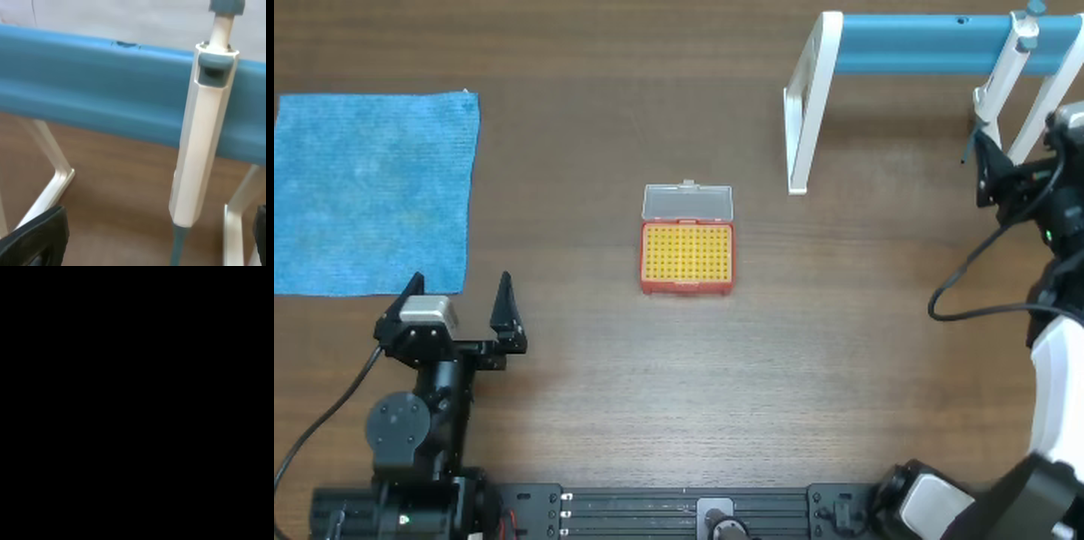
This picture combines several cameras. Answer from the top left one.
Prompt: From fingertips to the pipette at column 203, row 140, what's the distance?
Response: 68 mm.

